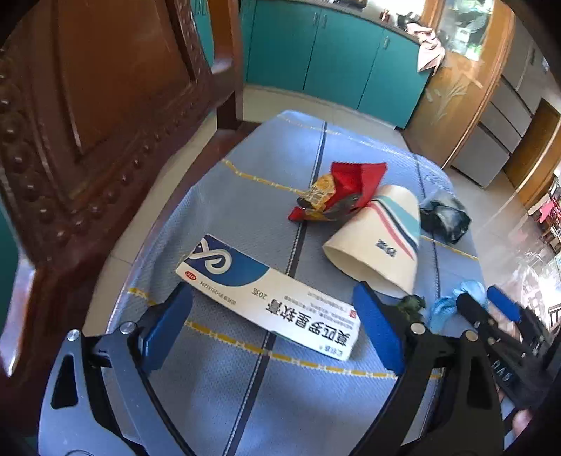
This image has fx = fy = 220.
For pixel column 140, row 304 versus pixel column 268, row 87, closer to the camera is pixel column 140, row 304.
For pixel column 227, row 177 versus pixel column 175, row 135, closer to the camera is pixel column 175, row 135.
For pixel column 277, row 76 versus pixel column 170, row 332, closer to the camera is pixel column 170, row 332.
Pixel column 364, row 318 lies at roughly 9.3 centimeters from the camera.
The 3D distance between pixel column 170, row 332 and pixel column 364, row 318 comes to 9.1 centimeters.
The segment joining pixel column 268, row 87 and pixel column 175, row 135 has a length of 153.0 centimeters.
